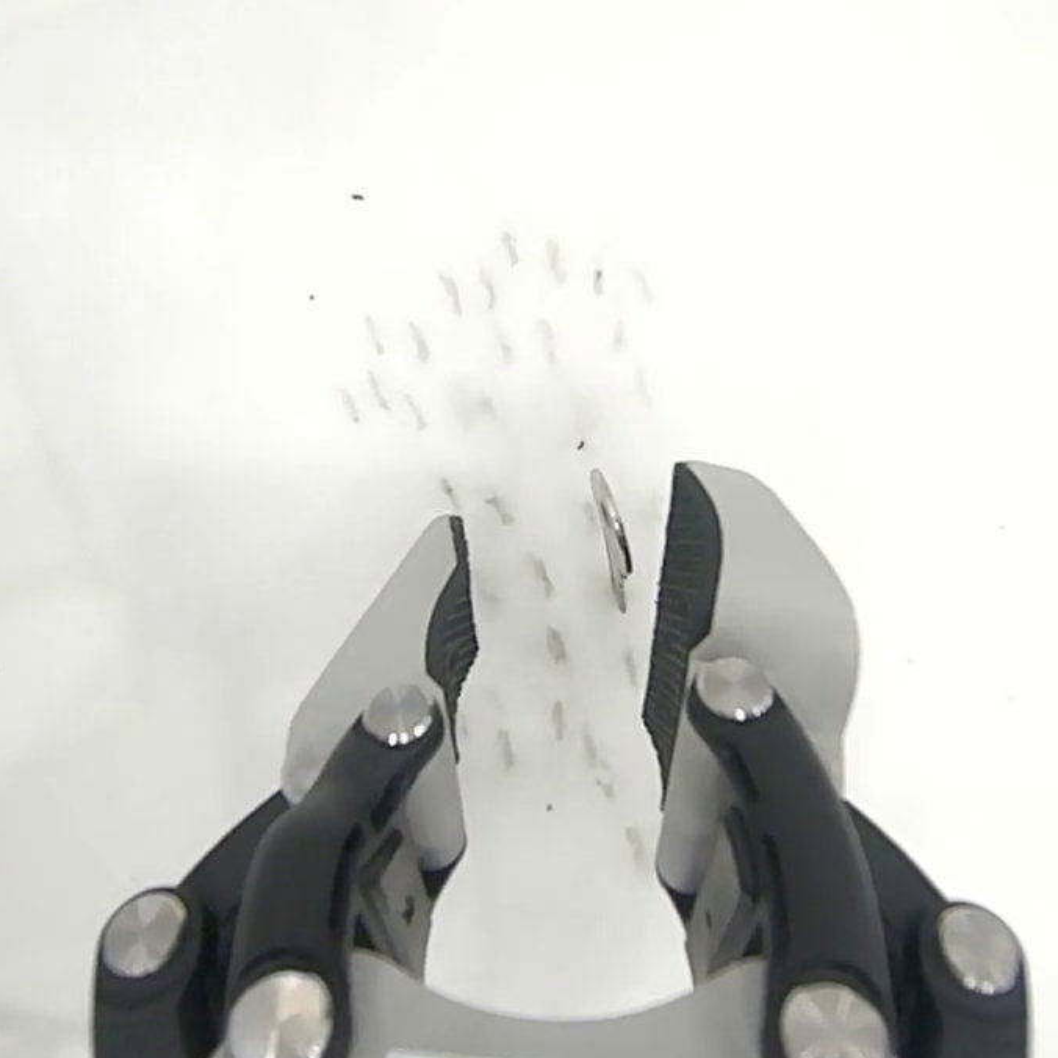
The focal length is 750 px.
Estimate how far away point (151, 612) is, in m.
0.140
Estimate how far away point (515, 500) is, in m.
0.146
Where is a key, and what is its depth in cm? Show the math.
Location: (614, 543)
Edges: (600, 470), (625, 591)
Apparent size = sqrt((625 - 600)**2 + (591 - 470)**2) = 124 px
Physical size ~ 2.4 cm
Depth = focal length * physical size / apparent size = 750 * 2.4 / 124 = 14.5 cm
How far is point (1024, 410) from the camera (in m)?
0.158
